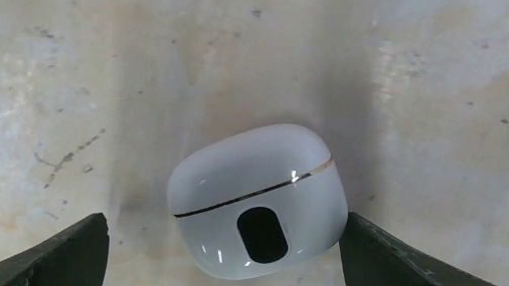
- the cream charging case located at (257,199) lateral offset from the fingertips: right: 1.0 cm
